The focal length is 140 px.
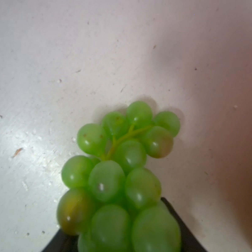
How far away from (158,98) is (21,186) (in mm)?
121

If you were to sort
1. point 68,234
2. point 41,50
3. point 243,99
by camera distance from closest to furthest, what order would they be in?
point 68,234
point 41,50
point 243,99

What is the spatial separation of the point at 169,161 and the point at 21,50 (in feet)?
0.434

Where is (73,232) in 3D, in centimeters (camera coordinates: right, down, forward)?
(-2.4, 4.6, 6.5)

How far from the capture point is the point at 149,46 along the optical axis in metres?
0.104

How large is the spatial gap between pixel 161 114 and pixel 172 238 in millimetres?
66

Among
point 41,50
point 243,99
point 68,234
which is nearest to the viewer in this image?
point 68,234

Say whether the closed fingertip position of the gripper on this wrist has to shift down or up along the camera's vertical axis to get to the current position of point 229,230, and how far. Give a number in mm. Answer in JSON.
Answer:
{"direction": "down", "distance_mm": 34}

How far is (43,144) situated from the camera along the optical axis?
10.2 cm

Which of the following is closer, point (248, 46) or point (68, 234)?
point (68, 234)

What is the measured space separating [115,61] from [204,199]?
12.7 cm

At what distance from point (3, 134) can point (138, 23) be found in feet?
0.402

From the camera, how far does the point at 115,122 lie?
3.50 inches

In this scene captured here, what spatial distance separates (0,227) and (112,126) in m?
0.116

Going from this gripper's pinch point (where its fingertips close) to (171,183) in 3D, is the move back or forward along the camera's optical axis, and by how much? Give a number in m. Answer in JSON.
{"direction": "forward", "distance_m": 0.022}

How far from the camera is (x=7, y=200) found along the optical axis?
10.3 cm

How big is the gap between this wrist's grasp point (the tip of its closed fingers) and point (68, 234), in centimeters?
3.8

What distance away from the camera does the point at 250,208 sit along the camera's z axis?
0.411 ft

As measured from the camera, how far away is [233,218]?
12.5cm

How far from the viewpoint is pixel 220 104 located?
0.115 meters

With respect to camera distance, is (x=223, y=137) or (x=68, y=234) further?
(x=223, y=137)

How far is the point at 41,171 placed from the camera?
104 millimetres

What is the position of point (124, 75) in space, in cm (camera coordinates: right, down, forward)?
(-0.1, -3.5, 10.4)

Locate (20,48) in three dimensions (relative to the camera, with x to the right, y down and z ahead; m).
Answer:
(-0.072, -0.050, 0.094)

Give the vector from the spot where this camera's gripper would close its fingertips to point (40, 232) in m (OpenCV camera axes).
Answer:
(-0.063, 0.029, 0.015)

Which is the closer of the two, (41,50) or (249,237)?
(41,50)

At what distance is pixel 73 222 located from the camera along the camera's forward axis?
64mm
